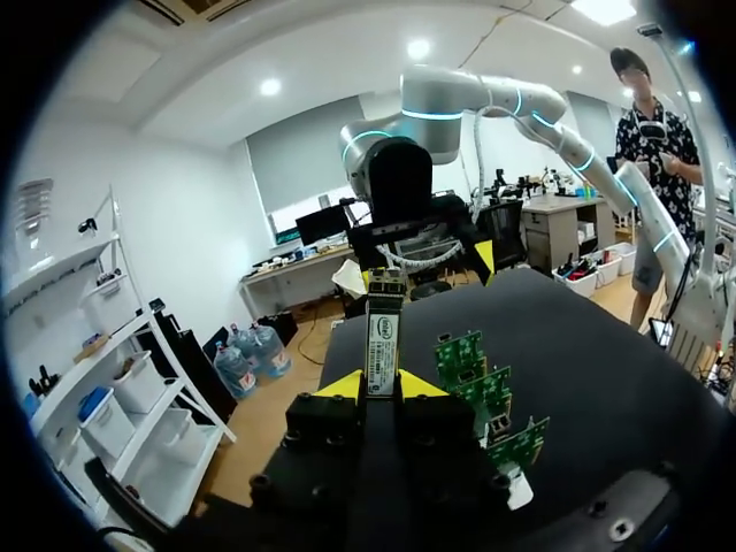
[request] How far is the optical module located at (384, 334) from the spot at pixel (235, 315)?
[reply] roughly 2.74m
[request] Given the spot at pixel (224, 319) and the spot at pixel (350, 391), return the one closer to the camera.
[reply] the spot at pixel (350, 391)
[request] Can you estimate how far the spot at pixel (244, 161) is from the spot at pixel (224, 319)?
[reply] roughly 2.22m
[request] Depth of the optical module located at (384, 334) from the viewer?
[reply] roughly 0.09m
[request] camera to the spot at pixel (235, 315) distance pls
[reply] roughly 2.30m
[request] Tell me how far into the scene the spot at pixel (217, 309) sits, measured from the camera.
[reply] roughly 2.05m
